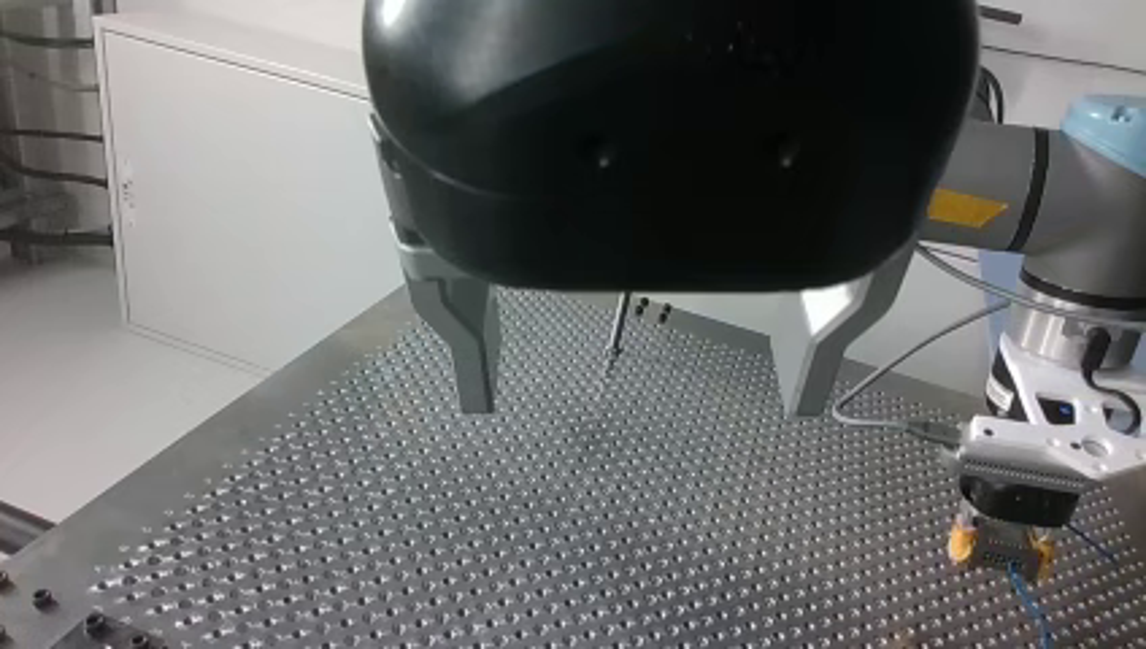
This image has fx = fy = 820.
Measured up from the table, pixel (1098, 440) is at 20 centimeters.
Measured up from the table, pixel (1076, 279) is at 27 centimeters.
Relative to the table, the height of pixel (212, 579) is 0 centimeters.
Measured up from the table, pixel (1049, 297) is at 25 centimeters.
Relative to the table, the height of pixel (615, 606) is 0 centimeters.
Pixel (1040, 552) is 8 centimeters above the table.
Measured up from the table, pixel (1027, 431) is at 19 centimeters.
